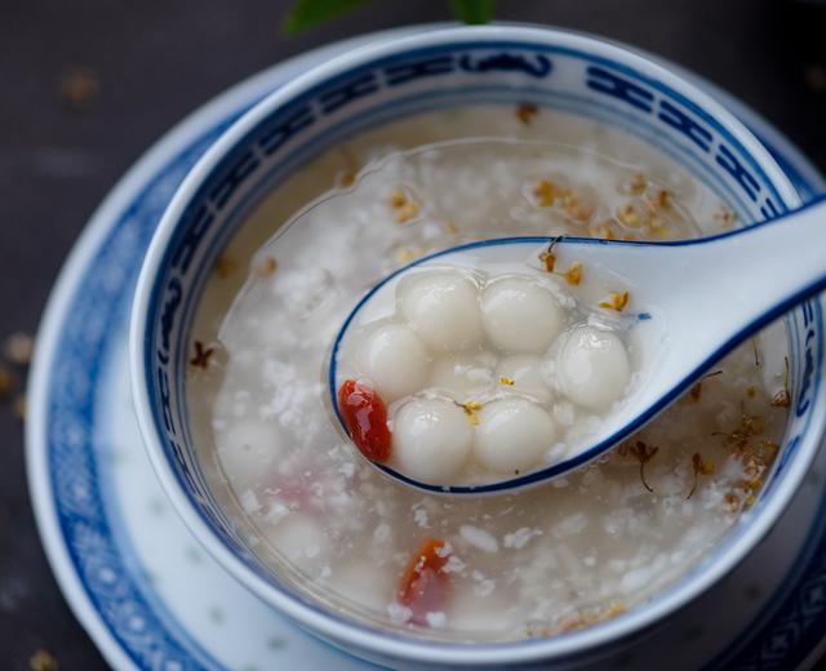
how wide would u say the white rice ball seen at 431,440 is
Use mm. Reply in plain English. The span of the white rice ball seen at 431,440 from edge to edge is 14 millimetres.
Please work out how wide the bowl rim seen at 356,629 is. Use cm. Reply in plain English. In reality, the bowl rim seen at 356,629 is 11.1 centimetres wide.
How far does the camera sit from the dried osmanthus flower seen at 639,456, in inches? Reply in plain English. The depth of the dried osmanthus flower seen at 639,456 is 12.9 inches.
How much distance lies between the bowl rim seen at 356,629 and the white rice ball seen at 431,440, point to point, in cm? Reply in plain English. A string stretched from the bowl rim seen at 356,629 to the white rice ball seen at 431,440 would measure 4.0 centimetres.
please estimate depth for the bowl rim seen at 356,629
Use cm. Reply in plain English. In this image, the depth of the bowl rim seen at 356,629 is roughly 29.2 centimetres.
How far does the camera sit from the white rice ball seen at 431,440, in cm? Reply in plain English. The range from the camera to the white rice ball seen at 431,440 is 31.8 centimetres.
